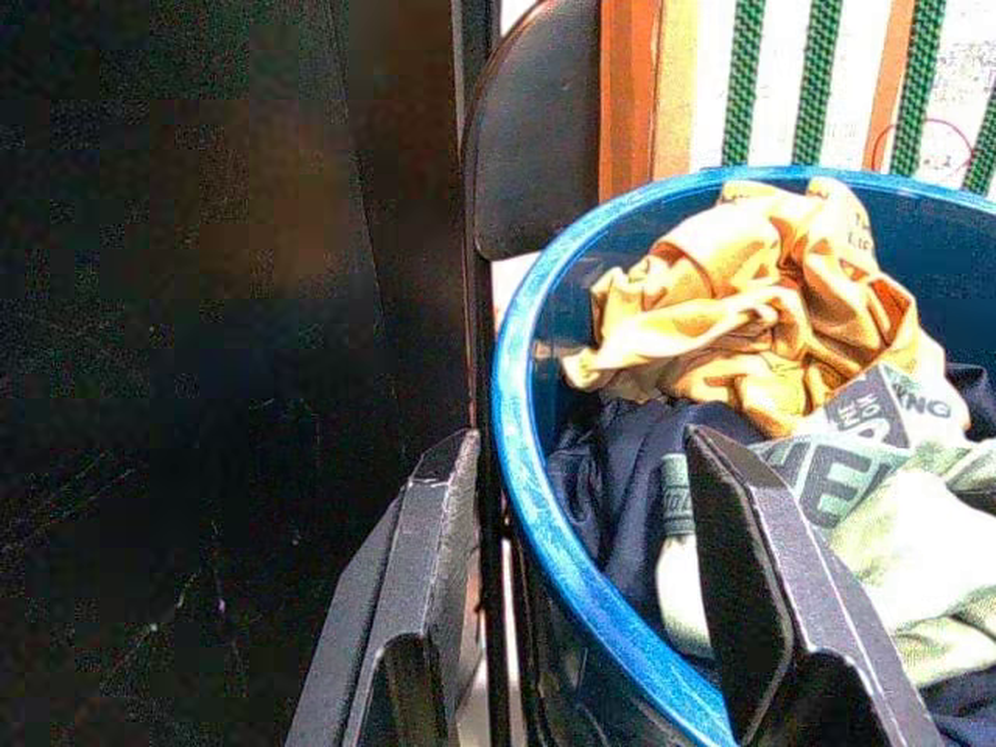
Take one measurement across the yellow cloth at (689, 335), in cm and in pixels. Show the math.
Real size ≈ 15.4 cm
Edge pixels: (570, 383), (876, 262)
Size in the image = √((876 − 570)² + (383 − 262)²) = 329 px
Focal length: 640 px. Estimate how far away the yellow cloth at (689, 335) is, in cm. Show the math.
Distance = focal length × real size / size in the image = 640 × 15.4 / 329 = 30.0 cm
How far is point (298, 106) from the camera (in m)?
0.169
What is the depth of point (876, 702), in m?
0.061
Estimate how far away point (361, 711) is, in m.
0.063
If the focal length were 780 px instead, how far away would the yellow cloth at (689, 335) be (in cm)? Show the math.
Distance = focal length × real size / size in the image = 780 × 15.4 / 329 = 36.5 cm
